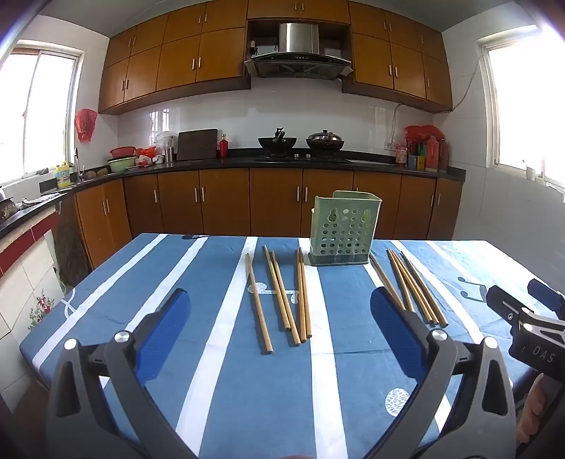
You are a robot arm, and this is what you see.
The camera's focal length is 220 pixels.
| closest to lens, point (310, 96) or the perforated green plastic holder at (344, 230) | The perforated green plastic holder at (344, 230) |
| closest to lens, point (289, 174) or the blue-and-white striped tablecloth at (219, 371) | The blue-and-white striped tablecloth at (219, 371) |
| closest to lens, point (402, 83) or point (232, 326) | Point (232, 326) |
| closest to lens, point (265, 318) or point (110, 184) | Point (265, 318) |
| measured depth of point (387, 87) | 1.42 m |
